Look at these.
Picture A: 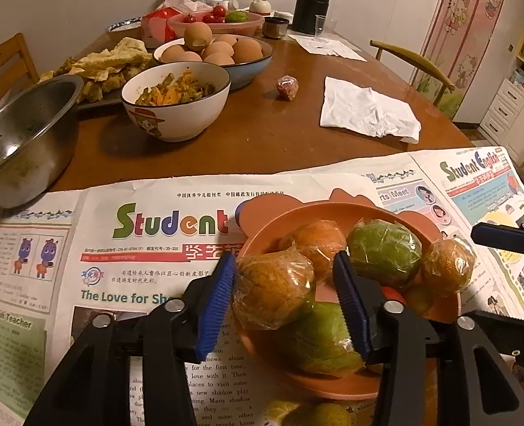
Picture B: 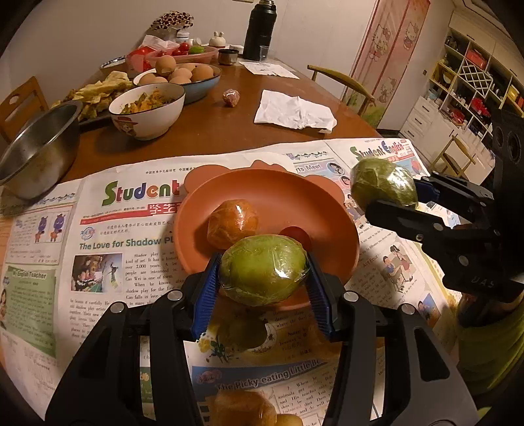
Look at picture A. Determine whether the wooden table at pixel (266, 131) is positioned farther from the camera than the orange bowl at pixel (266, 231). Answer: yes
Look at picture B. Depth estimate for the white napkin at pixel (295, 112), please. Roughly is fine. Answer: 14 inches, roughly.
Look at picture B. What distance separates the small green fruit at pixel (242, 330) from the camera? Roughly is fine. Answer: Looks like 4 inches.
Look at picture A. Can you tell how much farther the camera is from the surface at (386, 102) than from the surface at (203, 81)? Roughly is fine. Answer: Looks like 4 inches.
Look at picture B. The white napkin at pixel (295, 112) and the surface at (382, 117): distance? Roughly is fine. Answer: Estimated: 94 inches.
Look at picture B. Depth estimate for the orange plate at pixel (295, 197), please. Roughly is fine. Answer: Depth: 8 inches.
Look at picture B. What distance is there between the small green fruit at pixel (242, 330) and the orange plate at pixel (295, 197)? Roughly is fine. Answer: Close to 5 inches.
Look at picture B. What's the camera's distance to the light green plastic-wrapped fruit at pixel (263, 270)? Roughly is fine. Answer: 4 inches from the camera.
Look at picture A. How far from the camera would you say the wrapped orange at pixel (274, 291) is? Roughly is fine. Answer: Roughly 4 inches from the viewpoint.
